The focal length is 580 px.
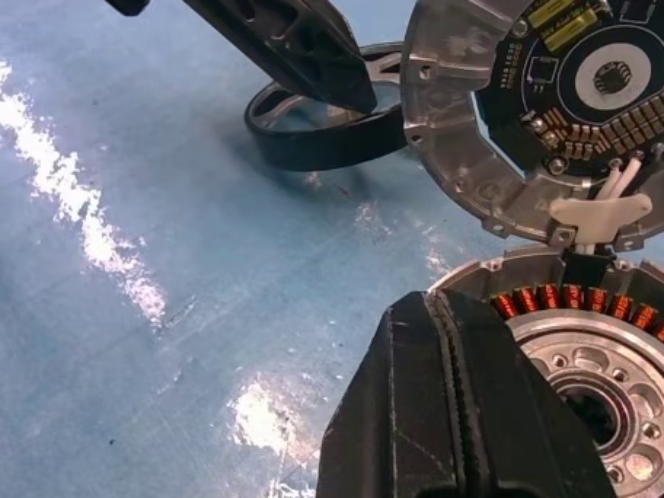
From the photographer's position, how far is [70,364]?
7.54 inches

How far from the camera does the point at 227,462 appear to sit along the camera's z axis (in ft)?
0.55

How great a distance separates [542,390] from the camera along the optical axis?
0.232 ft

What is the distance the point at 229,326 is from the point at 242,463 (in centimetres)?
4.7

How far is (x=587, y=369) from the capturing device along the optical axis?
0.14 metres

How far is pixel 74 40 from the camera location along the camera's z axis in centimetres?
33.4

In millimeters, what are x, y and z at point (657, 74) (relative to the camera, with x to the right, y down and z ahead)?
(73, -39, 125)

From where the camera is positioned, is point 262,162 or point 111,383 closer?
point 111,383

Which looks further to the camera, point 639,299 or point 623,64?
point 639,299

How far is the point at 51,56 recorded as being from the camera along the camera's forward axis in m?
0.32

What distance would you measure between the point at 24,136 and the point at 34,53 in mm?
79

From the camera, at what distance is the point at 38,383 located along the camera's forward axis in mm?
188

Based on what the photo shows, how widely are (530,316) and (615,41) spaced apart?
0.233 feet

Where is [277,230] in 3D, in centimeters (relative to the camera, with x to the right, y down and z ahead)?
(-2.1, -0.7, 22.3)

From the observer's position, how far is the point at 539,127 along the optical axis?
13.8cm

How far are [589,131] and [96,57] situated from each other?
27.4cm
